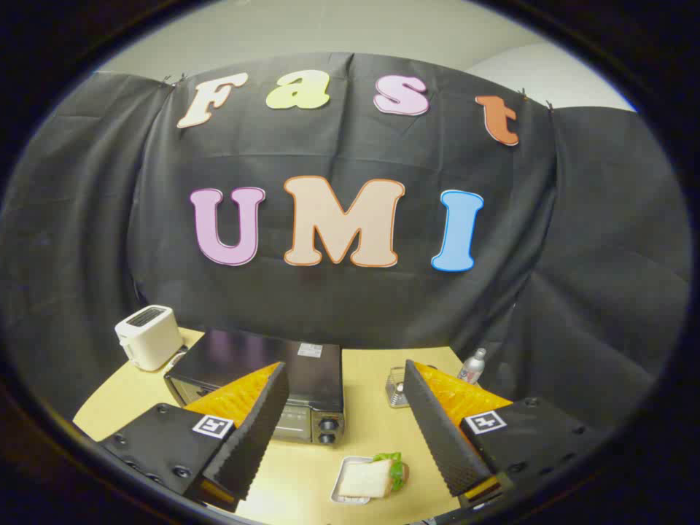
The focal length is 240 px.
Q1. Locate the toaster oven and estimate the distance from the camera (millimetres).
A1. x=314, y=382, 377 millimetres

Q2. The small bottle @ x=473, y=366 and pixel x=423, y=111: which one is nearer to the camera? Tell me briefly.
A2. Pretty sure it's the small bottle @ x=473, y=366.

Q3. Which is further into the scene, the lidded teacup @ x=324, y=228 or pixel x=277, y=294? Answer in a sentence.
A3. This image doesn't seem to have a lidded teacup in it.

Q4. Can the camera see the tabletop right now? Return a boolean.
A4. True

